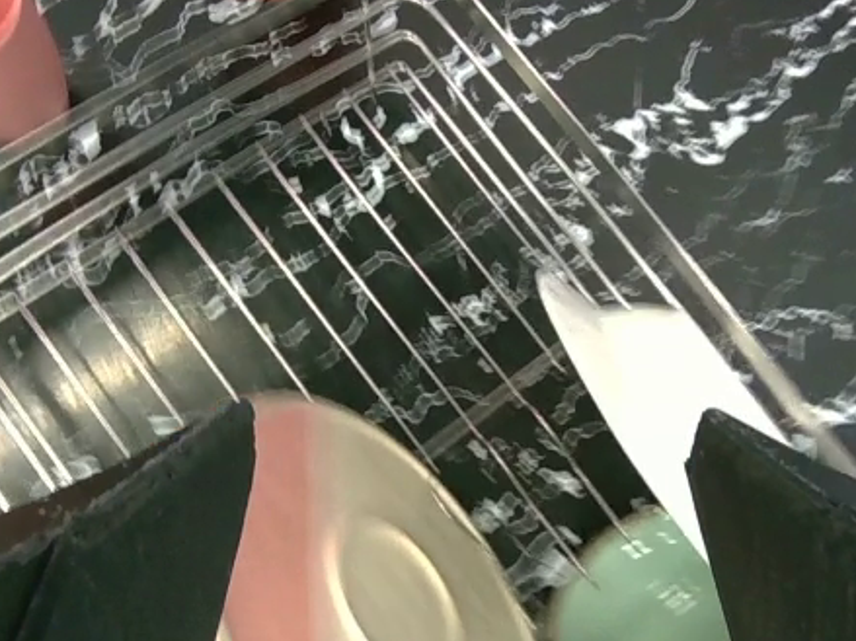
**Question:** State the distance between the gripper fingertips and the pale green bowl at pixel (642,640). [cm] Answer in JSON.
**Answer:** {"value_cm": 25.0}

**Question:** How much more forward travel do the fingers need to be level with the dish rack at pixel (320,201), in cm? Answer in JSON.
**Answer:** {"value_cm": 26.8}

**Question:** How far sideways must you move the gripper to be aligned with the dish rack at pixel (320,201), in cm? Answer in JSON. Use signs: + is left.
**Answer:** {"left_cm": 8.8}

